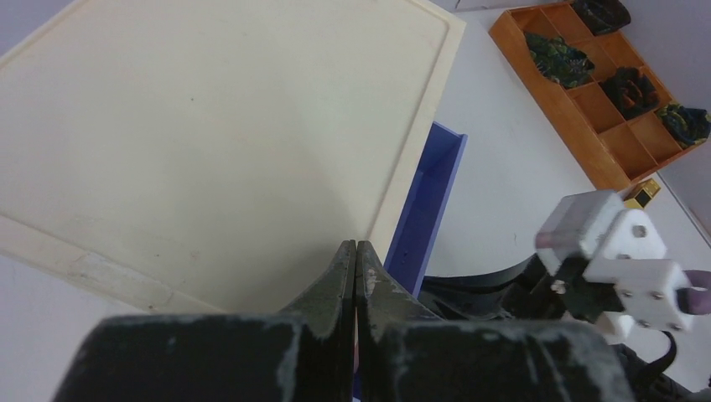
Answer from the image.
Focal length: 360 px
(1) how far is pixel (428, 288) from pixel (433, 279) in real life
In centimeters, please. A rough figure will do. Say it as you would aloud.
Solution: one centimetre
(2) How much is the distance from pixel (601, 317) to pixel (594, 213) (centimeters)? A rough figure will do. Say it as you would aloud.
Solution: four centimetres
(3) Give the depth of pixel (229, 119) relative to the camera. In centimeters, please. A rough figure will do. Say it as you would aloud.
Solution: sixteen centimetres
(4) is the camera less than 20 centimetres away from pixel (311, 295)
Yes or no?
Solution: yes
